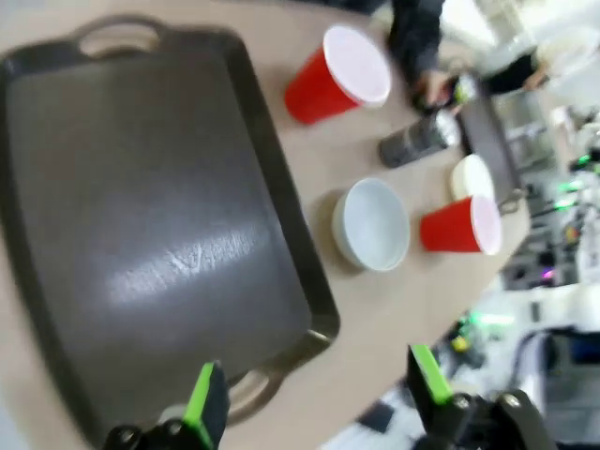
Operator: How far from the camera would you say pixel column 368, row 87 is? Roughly is fine. Use a full sentence.
Robot: The range from the camera to pixel column 368, row 87 is 34 cm.
Operator: Identify the one closer to the camera: pixel column 59, row 277 or pixel column 117, row 100. Use a full sentence.
Robot: Out of pixel column 59, row 277 and pixel column 117, row 100, closest to the camera is pixel column 59, row 277.
Operator: Is pixel column 566, row 262 further away from the camera than pixel column 360, row 219?
Robot: yes
Operator: camera to pixel column 245, row 300 distance pls
Roughly is fine. Use a full sentence.
Robot: The photo places pixel column 245, row 300 at a depth of 33 cm.
Operator: What's the z-distance of pixel column 329, row 433 from the camera? Roughly is fine. Use a full sentence.
Robot: Pixel column 329, row 433 appears at a camera distance of 36 cm.
Operator: I'd like to know the distance between pixel column 59, row 277 and pixel column 566, row 262. Roughly is fine. Use a full sentence.
Robot: The distance separating pixel column 59, row 277 and pixel column 566, row 262 is roughly 302 cm.
